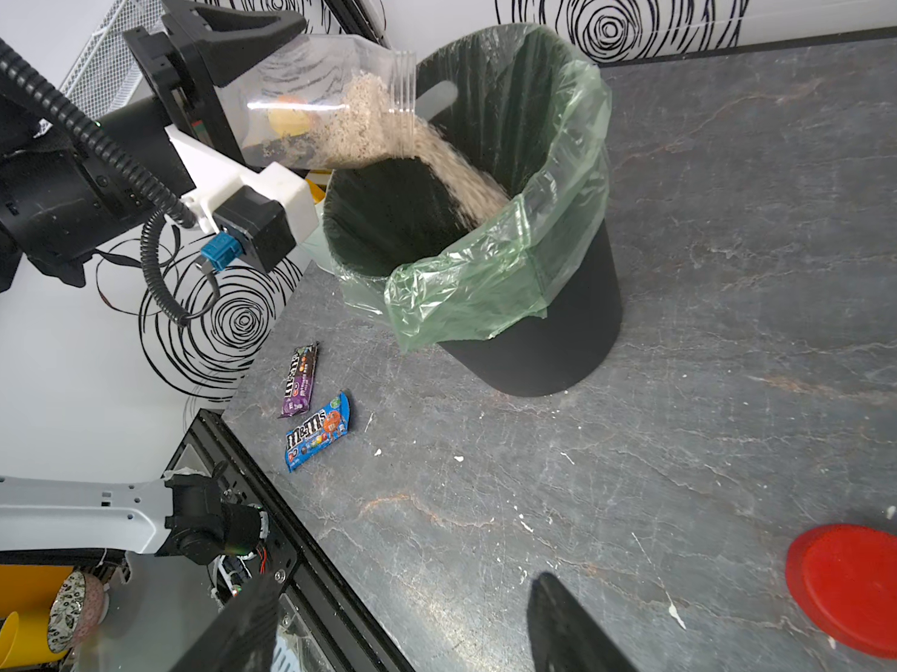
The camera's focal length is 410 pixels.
So how far away from us is the red lid in this picture (millimeters)?
244
What's the range from the camera to the jar @ column 319, row 109 (millimeters)?
261
How far off is the jar @ column 319, row 109 from the red lid @ column 872, row 591 (millimeters)?
438
Please estimate the real-world length of the jar @ column 319, row 109, taking its longest visible dimension. Answer in millimeters.
121
